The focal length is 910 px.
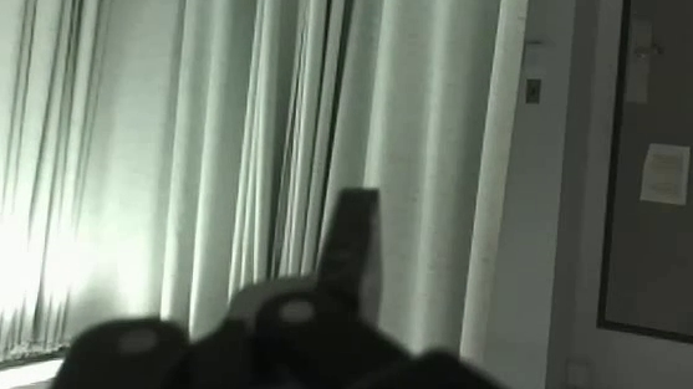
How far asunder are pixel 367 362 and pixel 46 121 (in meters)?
3.21

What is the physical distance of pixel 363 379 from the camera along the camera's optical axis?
0.322ft

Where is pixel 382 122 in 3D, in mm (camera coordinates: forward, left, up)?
(2917, -117, 232)

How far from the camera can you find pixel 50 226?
126.53 inches

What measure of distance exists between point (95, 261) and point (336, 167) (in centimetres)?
96.0

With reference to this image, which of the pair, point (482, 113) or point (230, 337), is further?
point (482, 113)

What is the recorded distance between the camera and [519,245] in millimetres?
3562

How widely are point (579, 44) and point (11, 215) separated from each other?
2161 millimetres

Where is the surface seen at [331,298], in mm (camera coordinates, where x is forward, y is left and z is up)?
(123, 2, -14)

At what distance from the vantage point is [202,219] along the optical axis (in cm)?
329.8

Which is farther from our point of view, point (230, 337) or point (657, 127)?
point (657, 127)

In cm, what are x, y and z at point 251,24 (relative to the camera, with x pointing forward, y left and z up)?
(331.0, 33.9, 61.9)

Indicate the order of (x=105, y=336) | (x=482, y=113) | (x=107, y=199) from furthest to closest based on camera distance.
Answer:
(x=107, y=199)
(x=482, y=113)
(x=105, y=336)

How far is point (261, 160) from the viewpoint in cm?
320.1

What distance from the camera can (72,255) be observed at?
3300 millimetres

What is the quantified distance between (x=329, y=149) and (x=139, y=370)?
3.03m

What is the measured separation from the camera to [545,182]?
3.57 metres

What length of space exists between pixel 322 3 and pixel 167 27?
2.229 feet

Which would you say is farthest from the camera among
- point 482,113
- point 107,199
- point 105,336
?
point 107,199

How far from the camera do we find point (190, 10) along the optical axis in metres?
3.33

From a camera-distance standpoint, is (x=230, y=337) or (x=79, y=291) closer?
(x=230, y=337)

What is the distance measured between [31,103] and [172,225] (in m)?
0.65

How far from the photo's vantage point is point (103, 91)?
336.7 cm
